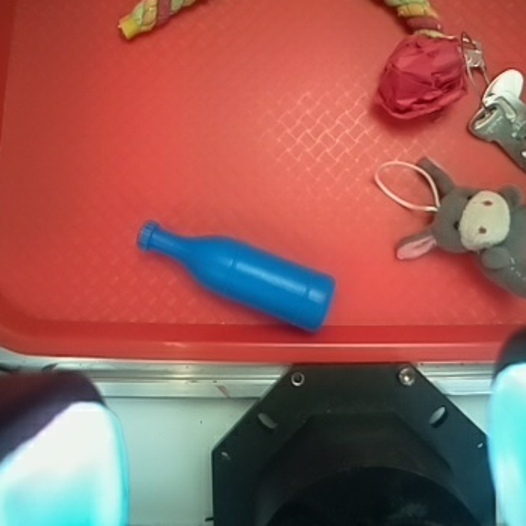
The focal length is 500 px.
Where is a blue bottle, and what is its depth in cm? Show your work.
Position in the image: (243, 276)
Edges: (139, 234), (328, 307)
Apparent span = √((328 − 139)² + (307 − 234)²) = 203 px
Real span ≈ 11.2 cm
Distance from the camera = focal length × real span / apparent span = 500 × 11.2 / 203 = 27.6 cm
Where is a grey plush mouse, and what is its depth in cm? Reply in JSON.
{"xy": [486, 225], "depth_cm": 25.8}
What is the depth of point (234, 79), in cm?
30.3
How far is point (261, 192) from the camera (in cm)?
29.5
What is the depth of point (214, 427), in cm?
28.1
